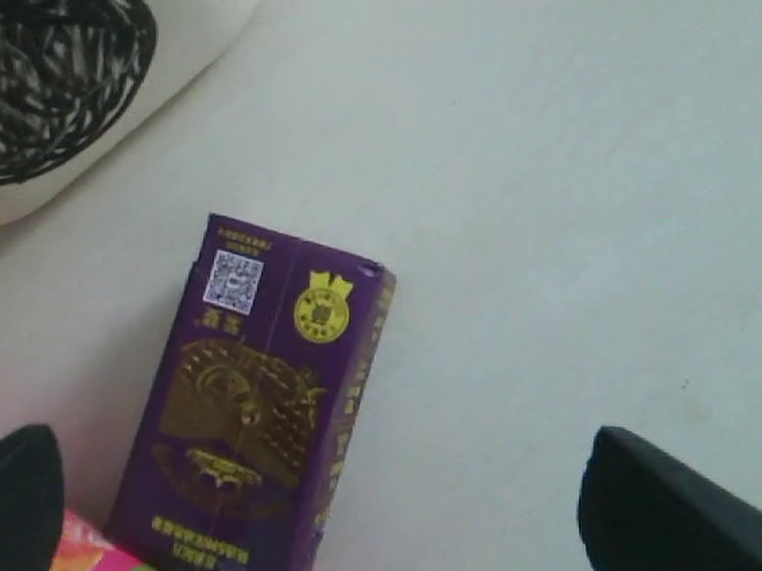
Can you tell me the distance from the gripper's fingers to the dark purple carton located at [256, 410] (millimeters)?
43 millimeters

